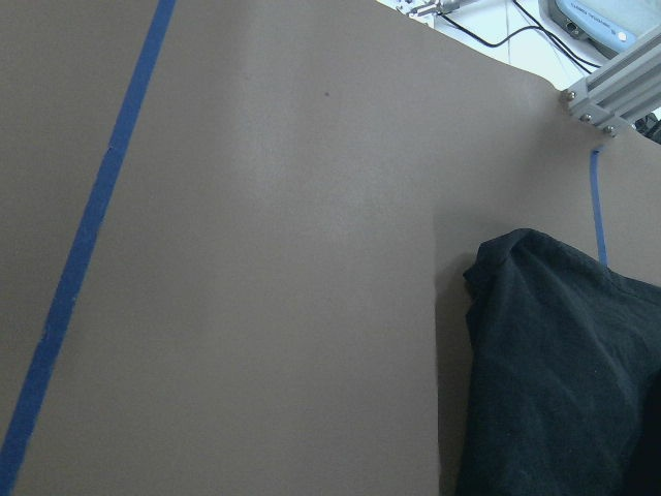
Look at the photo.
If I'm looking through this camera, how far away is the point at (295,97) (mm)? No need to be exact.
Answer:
341
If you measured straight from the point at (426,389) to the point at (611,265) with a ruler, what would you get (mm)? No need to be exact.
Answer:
240
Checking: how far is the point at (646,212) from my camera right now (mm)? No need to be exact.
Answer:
481
